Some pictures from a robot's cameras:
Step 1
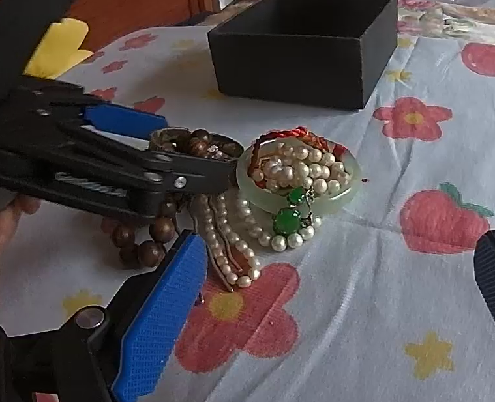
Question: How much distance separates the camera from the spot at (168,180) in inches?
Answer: 7.0

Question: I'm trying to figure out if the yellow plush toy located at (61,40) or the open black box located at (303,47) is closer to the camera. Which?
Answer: open black box

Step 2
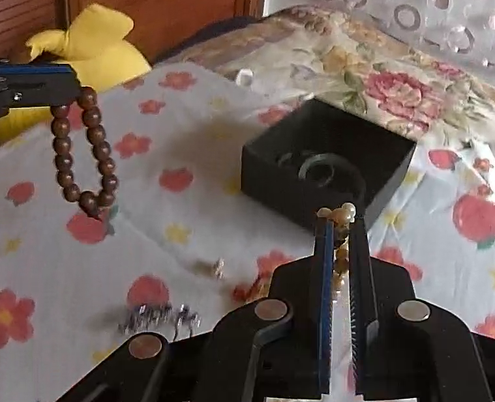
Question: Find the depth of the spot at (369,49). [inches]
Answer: 50.2

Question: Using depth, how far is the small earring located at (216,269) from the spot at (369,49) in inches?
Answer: 46.9

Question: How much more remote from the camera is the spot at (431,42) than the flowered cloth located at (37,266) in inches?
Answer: 60.6

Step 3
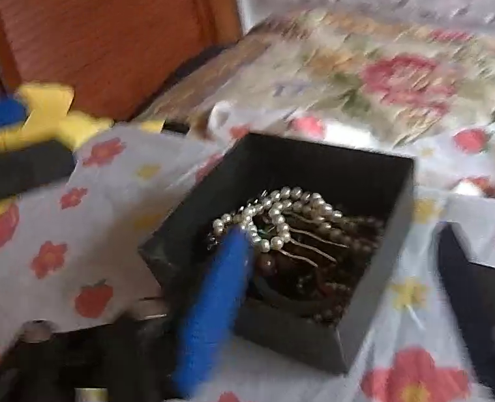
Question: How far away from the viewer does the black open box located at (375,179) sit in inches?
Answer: 9.7

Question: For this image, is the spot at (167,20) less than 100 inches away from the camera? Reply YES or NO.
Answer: YES

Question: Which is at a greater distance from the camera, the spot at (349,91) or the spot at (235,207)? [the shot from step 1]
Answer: spot at (349,91)

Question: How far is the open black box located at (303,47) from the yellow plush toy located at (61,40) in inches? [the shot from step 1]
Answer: 24.6

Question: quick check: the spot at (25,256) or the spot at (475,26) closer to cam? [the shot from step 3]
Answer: spot at (25,256)

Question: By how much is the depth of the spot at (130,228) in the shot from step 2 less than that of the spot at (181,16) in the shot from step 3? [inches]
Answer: 31.9

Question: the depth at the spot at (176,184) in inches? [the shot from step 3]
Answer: 14.4

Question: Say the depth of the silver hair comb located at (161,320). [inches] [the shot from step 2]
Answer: 11.9

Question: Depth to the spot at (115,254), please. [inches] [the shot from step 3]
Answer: 12.5

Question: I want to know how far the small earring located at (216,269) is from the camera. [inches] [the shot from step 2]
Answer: 13.2

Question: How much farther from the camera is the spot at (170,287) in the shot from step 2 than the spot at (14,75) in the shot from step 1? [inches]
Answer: 7.5

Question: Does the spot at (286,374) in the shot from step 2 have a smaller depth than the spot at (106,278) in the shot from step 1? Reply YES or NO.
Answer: YES

